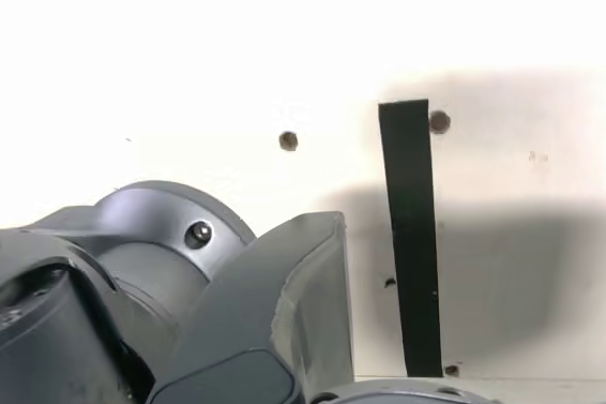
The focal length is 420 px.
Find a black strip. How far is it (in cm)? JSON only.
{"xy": [405, 138], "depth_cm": 17.5}
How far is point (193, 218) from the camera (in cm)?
19.5
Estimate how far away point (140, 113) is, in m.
0.189
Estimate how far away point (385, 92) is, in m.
0.167
